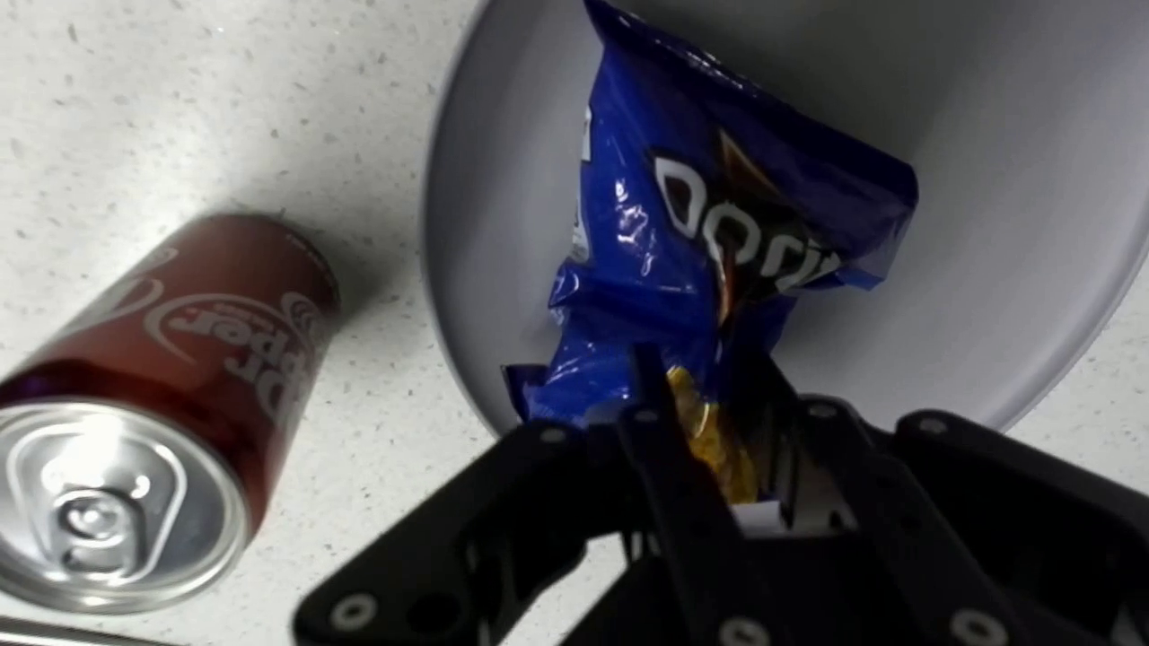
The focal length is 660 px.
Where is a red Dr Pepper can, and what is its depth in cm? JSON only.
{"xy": [153, 402], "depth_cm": 12.1}
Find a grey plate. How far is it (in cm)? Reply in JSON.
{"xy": [991, 88], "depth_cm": 22.2}
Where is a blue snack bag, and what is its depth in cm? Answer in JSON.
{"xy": [748, 209], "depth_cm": 15.7}
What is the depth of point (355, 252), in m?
0.22
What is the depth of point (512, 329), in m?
0.23
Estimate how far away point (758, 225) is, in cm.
15.6
